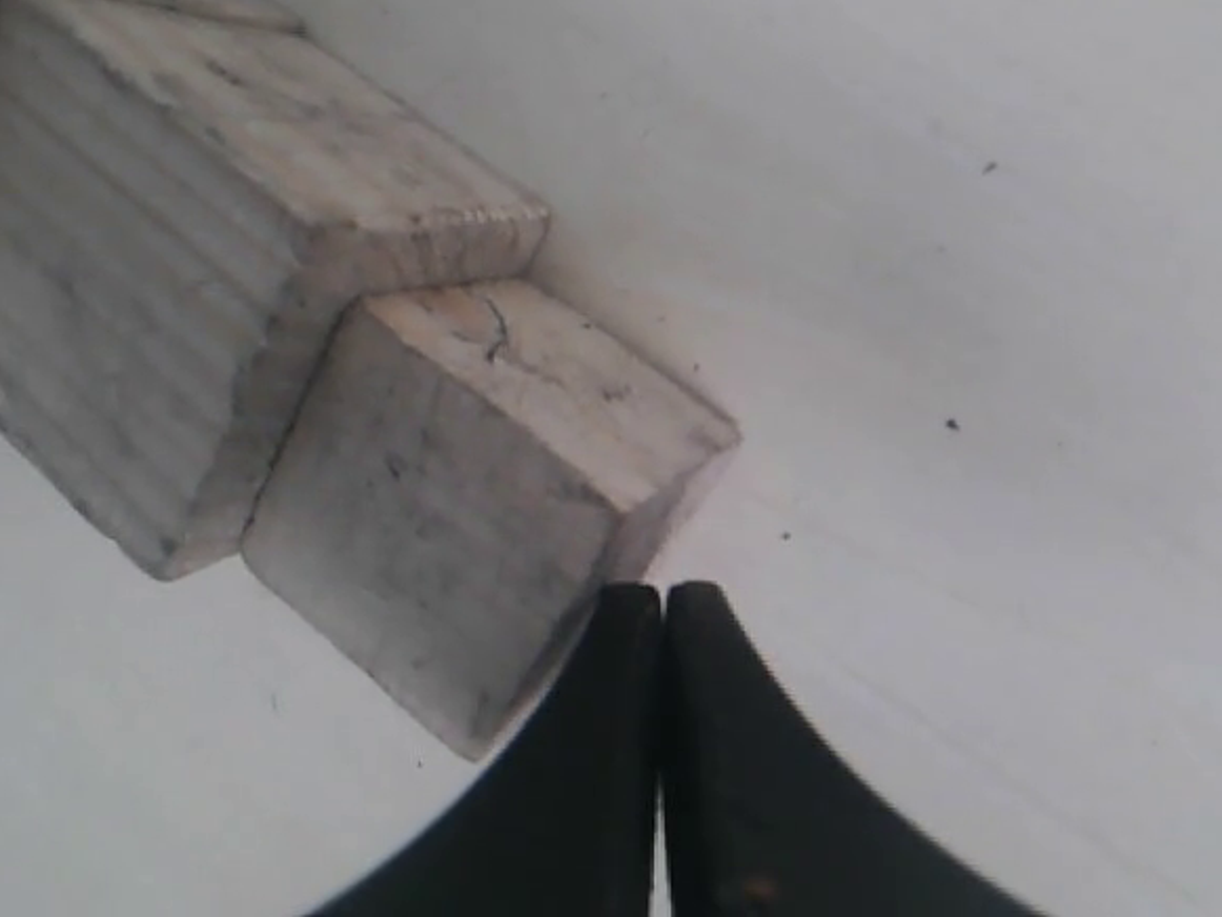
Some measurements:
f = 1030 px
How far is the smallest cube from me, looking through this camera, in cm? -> 11.0
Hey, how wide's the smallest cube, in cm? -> 3.9
